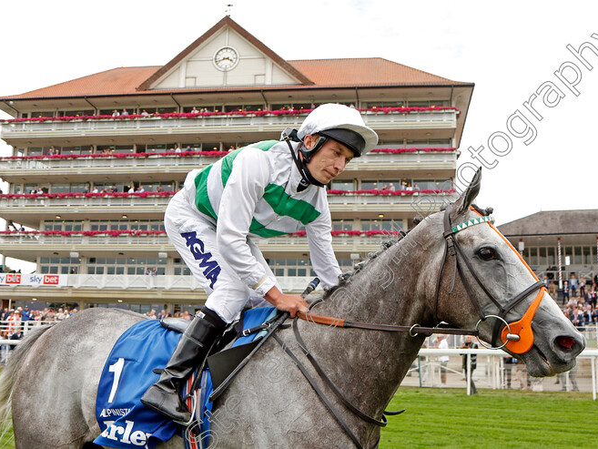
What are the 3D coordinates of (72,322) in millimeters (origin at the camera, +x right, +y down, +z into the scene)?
(-1436, 624, 3488)

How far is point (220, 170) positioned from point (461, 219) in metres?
1.34

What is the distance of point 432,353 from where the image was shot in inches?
461

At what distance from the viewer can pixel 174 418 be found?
2.69 m

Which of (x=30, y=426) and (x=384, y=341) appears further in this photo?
(x=30, y=426)

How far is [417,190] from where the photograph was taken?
3401 centimetres

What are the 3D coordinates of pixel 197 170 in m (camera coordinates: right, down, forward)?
(-0.63, -0.33, 3.38)

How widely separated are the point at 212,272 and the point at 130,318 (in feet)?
2.57

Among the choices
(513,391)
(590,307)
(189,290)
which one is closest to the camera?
(513,391)

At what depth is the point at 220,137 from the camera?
127 feet

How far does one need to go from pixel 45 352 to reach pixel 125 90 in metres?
42.4

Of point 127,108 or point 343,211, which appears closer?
point 343,211

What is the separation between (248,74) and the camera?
4028 cm

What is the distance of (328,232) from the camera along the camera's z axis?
11.0 feet

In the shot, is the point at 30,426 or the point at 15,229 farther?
the point at 15,229

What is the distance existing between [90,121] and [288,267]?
18081mm

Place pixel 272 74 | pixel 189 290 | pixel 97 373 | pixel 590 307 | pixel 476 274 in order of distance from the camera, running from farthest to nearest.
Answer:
pixel 272 74
pixel 189 290
pixel 590 307
pixel 97 373
pixel 476 274

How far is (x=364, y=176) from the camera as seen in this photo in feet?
120

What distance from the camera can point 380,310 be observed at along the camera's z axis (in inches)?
105

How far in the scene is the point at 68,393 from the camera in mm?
3207

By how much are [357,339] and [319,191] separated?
35.4 inches

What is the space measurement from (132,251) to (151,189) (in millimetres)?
4923

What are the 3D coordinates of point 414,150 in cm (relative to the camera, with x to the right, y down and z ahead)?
(757, -483, 3507)
